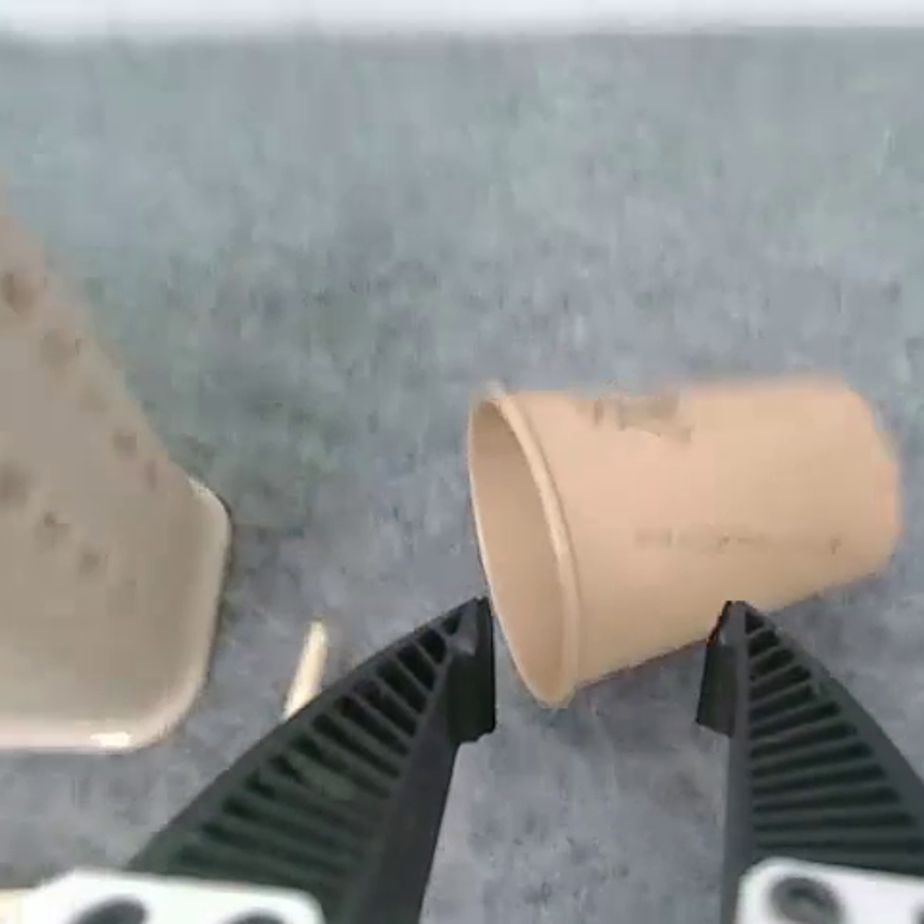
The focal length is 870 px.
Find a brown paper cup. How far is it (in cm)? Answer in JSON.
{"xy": [634, 511], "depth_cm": 17.7}
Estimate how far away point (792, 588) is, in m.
0.202
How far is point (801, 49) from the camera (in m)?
0.357
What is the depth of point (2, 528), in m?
0.138
